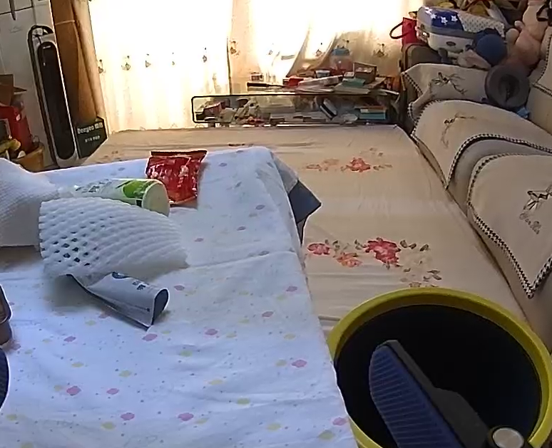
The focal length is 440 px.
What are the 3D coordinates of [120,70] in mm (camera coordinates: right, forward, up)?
(-1053, 2791, 1082)

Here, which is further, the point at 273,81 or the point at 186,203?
the point at 273,81

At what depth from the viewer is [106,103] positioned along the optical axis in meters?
2.883

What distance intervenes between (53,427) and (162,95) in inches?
114.29

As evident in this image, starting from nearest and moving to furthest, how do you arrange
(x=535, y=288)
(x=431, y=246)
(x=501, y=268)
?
(x=535, y=288)
(x=501, y=268)
(x=431, y=246)

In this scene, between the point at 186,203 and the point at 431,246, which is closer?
the point at 186,203

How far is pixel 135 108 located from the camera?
9.574 feet

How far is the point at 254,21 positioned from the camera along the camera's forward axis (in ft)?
8.794

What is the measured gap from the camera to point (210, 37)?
2726mm

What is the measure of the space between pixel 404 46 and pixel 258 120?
1.038 metres

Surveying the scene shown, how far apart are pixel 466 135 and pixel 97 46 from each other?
8.045ft

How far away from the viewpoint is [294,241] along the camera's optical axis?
46.1 cm

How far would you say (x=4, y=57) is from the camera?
2188 millimetres

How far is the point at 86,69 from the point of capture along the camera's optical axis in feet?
8.917

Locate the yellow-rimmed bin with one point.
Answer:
(443,379)

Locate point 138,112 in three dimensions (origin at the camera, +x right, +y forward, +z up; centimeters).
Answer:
(-96.0, 293.7, 79.7)

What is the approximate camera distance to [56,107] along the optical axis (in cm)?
234.6

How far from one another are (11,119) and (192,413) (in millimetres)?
2482
